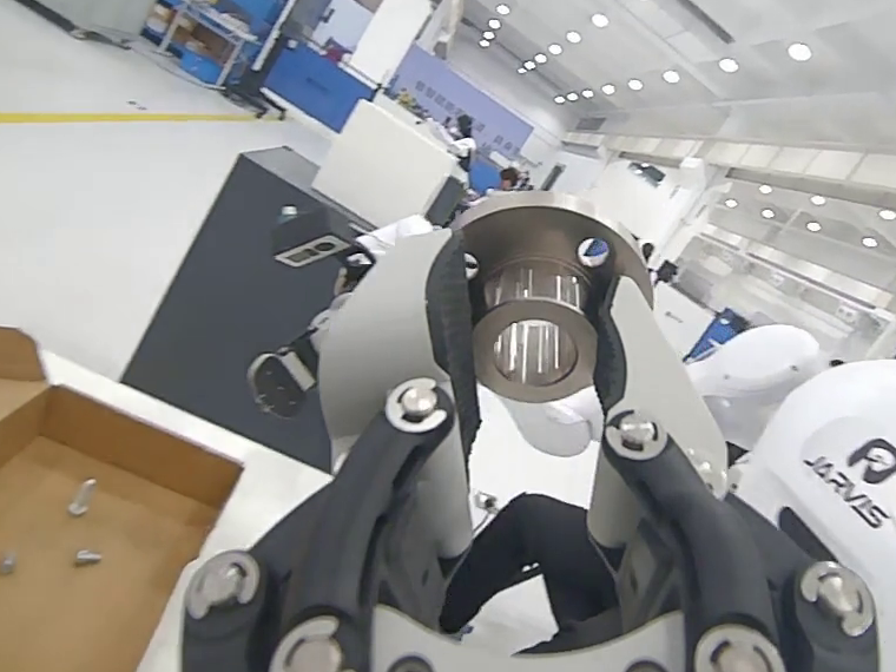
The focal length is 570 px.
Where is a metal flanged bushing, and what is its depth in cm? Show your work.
Position in the image: (542, 252)
Edge pixels: (543, 193), (573, 392)
Size in the image = sqrt((573 - 543)^2 + (392 - 193)^2) = 201 px
Real size ≈ 4.9 cm
Distance from the camera = focal length * real size / size in the image = 570 * 4.9 / 201 = 13.9 cm
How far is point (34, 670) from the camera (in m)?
0.399
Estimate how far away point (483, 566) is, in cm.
144.5
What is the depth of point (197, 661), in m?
0.063
